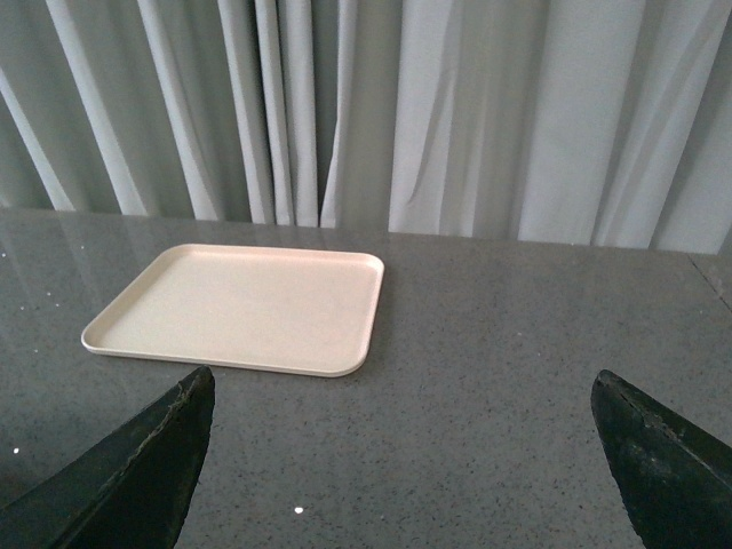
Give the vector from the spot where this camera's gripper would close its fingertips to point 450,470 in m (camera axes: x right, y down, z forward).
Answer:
(0.057, 0.125, 0.249)

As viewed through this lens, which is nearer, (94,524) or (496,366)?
(94,524)

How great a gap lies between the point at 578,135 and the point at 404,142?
0.701ft

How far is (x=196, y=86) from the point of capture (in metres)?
0.64

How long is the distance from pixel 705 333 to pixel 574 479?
0.27m

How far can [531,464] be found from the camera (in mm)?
352

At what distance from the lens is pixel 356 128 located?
62.4 centimetres

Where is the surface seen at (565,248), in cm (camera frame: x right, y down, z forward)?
(28.7, -4.5, 65.3)

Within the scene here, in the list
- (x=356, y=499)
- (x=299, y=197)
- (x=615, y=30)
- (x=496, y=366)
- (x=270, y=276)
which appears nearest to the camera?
(x=356, y=499)

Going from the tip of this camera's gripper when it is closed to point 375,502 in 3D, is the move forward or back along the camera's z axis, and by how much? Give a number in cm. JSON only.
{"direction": "forward", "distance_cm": 22.9}

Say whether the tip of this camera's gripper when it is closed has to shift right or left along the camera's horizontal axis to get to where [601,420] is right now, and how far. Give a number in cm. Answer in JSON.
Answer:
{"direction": "right", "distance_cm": 4.2}

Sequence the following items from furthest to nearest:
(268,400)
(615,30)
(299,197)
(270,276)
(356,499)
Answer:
(299,197) > (270,276) > (615,30) > (268,400) > (356,499)

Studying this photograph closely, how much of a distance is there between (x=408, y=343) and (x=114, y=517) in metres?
0.42

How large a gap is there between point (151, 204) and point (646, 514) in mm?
819

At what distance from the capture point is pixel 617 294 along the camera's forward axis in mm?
550

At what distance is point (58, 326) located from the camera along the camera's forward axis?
1.683ft

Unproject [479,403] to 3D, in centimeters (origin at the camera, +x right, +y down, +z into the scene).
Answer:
(10.1, 11.0, 40.7)

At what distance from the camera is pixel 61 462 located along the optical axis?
362 mm

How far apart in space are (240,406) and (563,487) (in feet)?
0.89

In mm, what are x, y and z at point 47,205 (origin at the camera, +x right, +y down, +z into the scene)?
(-588, -138, 831)

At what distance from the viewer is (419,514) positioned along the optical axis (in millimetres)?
321

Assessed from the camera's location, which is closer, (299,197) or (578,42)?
(578,42)

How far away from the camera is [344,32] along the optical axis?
534 mm

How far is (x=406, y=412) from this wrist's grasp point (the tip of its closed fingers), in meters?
0.31

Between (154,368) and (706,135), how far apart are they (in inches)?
26.60

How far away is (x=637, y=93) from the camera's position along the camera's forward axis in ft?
1.70

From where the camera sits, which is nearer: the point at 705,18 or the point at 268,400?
the point at 268,400
